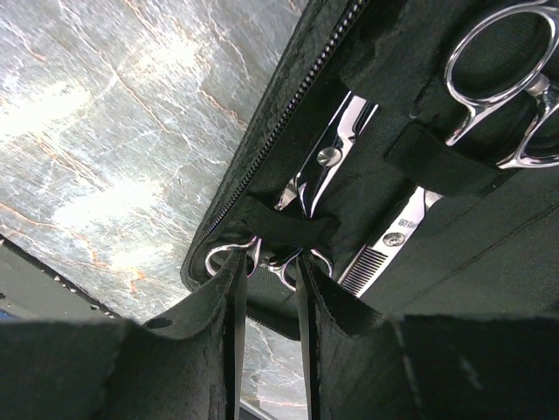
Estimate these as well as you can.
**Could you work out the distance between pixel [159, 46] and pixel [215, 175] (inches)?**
1.8 inches

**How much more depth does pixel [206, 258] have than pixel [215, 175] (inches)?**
1.2 inches

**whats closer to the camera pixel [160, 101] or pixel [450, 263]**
Pixel [160, 101]

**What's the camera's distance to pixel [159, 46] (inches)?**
3.6 inches

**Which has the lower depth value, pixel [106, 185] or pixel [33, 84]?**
Pixel [33, 84]

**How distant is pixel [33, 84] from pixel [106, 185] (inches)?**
1.6 inches

